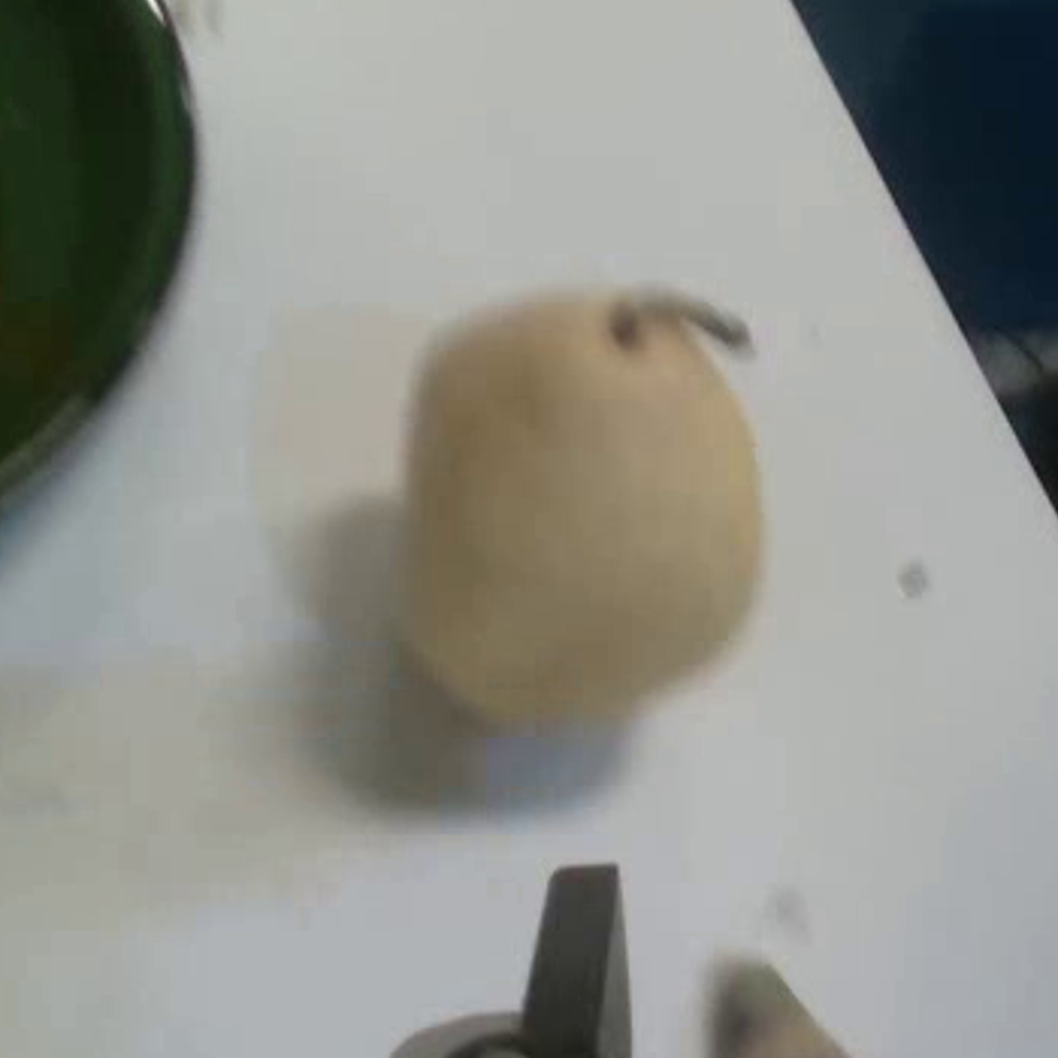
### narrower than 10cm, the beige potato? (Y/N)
Y

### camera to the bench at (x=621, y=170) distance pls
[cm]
44.1

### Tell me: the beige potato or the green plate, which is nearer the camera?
beige potato

